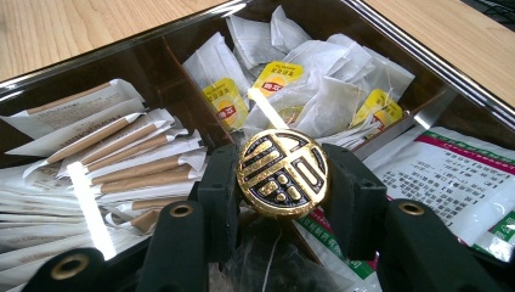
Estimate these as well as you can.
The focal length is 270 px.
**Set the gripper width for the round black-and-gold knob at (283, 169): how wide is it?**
approx. 28 mm

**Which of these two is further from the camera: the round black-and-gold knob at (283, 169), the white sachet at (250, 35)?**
the white sachet

